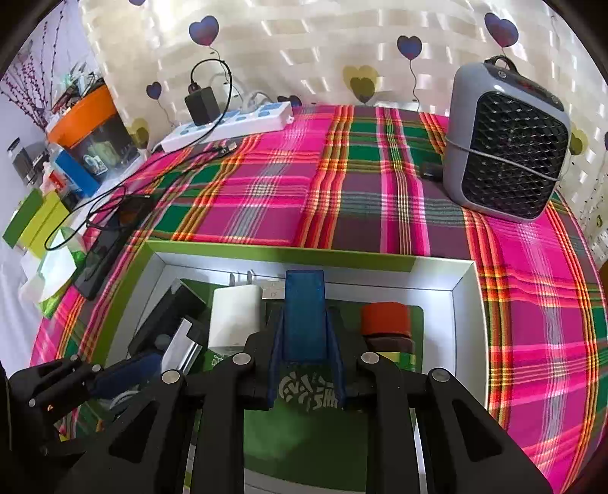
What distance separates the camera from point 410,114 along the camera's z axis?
1.004 ft

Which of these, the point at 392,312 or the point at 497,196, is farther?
the point at 497,196

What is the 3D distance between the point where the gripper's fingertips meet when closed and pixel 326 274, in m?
0.032

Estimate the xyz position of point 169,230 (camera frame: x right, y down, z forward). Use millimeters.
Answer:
(-140, -26, 218)

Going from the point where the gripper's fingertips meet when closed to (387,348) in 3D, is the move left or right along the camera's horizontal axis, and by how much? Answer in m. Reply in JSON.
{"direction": "right", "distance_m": 0.037}

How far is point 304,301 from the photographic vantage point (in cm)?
12.4

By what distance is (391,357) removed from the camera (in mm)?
92

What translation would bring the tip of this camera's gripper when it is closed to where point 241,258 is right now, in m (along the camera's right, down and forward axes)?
(-0.041, -0.034, 0.020)

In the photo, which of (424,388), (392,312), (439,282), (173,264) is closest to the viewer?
(424,388)

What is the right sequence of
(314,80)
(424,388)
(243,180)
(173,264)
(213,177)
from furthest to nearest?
(314,80), (213,177), (243,180), (173,264), (424,388)

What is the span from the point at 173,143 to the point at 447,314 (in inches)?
18.57

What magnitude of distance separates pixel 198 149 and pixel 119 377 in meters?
0.357

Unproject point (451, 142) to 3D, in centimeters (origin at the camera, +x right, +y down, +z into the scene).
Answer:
(11.6, -8.8, 14.0)

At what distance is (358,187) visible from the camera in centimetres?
20.6

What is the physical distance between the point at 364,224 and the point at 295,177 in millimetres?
91

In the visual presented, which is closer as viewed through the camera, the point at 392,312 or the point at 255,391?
the point at 255,391

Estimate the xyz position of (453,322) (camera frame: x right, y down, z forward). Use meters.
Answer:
(0.095, 0.042, 0.120)

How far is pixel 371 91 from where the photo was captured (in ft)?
1.036

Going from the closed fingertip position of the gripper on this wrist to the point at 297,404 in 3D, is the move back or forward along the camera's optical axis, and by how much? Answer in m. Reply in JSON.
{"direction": "back", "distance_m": 0.018}

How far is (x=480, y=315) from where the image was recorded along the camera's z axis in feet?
0.295

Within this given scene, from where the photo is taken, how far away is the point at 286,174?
9.18 inches

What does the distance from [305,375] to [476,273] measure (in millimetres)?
111

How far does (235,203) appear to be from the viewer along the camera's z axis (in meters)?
0.222

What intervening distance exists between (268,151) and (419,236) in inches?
8.17

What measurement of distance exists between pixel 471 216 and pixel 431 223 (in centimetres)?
4.2

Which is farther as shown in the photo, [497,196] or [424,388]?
[497,196]

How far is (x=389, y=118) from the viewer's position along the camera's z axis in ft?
0.983
